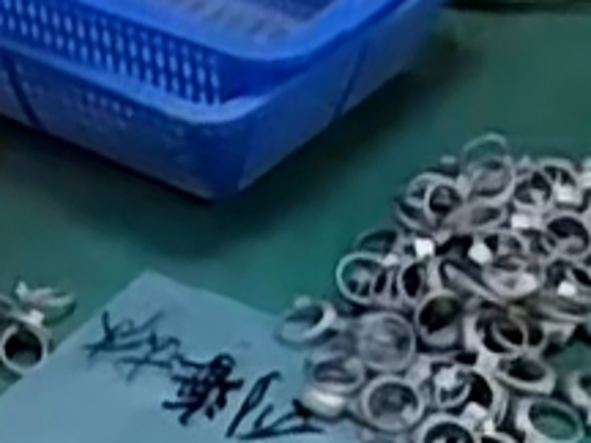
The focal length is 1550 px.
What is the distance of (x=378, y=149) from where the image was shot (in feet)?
2.528

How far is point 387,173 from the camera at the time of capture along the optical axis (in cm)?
76.4

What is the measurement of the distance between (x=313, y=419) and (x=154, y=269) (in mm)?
135

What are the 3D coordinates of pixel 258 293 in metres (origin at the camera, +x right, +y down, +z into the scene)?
(-0.016, 0.031, 0.661)

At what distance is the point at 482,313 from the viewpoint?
1.973 ft

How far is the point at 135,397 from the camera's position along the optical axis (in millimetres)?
606

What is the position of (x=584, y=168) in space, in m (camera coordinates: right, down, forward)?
(0.124, -0.023, 0.694)

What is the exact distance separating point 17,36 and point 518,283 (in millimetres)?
268

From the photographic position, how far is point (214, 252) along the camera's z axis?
69.2 centimetres

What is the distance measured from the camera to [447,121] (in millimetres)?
797

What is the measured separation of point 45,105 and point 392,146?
6.81 inches

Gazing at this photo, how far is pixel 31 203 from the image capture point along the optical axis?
29.56 inches

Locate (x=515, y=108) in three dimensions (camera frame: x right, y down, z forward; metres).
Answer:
(0.112, -0.059, 0.820)

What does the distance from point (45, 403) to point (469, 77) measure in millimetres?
313

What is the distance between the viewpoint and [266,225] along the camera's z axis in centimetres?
71.5

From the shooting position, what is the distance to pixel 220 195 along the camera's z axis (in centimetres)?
72.1

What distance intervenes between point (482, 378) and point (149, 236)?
0.656 feet

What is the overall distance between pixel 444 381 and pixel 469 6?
1.088 feet
